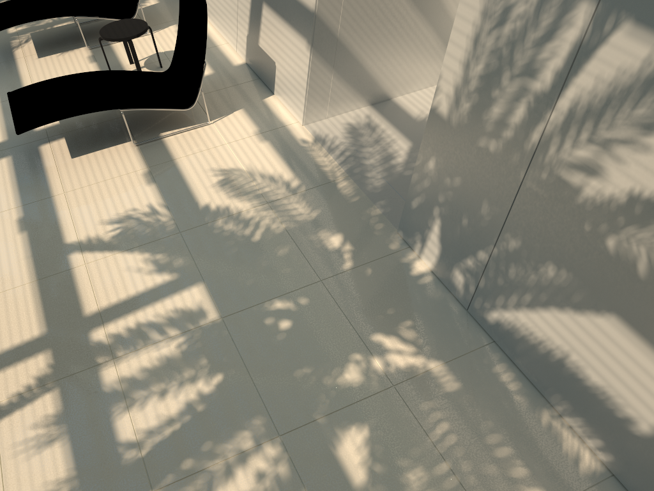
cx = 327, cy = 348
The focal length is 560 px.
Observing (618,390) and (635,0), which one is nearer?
(635,0)

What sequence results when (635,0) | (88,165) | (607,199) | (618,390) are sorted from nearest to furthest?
1. (635,0)
2. (607,199)
3. (618,390)
4. (88,165)

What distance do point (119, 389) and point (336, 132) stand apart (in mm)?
3482

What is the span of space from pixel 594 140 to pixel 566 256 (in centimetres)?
62

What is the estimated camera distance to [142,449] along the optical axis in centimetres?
350

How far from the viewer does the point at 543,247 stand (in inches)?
130

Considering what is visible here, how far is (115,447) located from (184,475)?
0.52m

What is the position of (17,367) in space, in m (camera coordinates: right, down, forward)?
(-2.21, 0.13, 3.98)

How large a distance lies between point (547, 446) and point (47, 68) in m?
7.35

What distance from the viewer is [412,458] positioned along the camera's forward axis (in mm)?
3355

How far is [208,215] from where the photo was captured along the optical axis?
4961 mm

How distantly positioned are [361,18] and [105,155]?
2.86 meters

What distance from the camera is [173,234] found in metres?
4.82

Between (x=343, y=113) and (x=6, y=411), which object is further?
(x=343, y=113)

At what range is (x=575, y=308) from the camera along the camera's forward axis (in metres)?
3.18

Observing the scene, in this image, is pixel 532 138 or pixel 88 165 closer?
pixel 532 138

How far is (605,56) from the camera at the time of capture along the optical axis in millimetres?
2687

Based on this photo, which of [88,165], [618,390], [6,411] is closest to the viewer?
[618,390]

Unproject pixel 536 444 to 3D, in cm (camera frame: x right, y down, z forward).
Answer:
(127, 58, 336)

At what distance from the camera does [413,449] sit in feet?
11.1

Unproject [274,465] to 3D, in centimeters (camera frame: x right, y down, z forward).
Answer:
(-32, 71, 338)

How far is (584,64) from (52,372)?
12.4ft

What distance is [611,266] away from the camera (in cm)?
291
